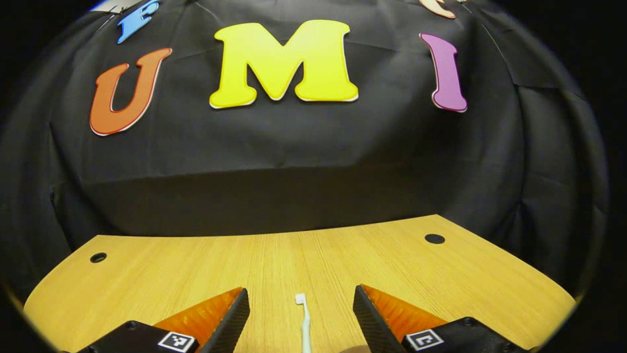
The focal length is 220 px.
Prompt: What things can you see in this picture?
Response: There is a small white brush that looks like a toothbrush, a wooden table, two gripper fingers with square markers, a black cloth backdrop and several colorful letters.

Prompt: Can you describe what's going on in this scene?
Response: A two-fingered gripper reaches over a light wooden tabletop, with a slim white brush lying between its orange and black fingers. Behind the table hangs a wrinkled black cloth decorated with big colorful letters, some of them cut off at the top of the view.

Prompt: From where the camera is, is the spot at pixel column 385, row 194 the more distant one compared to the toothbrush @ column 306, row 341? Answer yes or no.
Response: yes

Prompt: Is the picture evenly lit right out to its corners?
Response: No, the middle is bright but the corners fade to black, as they often do with a wide-angle lens.

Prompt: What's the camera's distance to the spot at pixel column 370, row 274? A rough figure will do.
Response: 33 cm

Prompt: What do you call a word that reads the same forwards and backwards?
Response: It's called a palindrome, and "level" is one example.

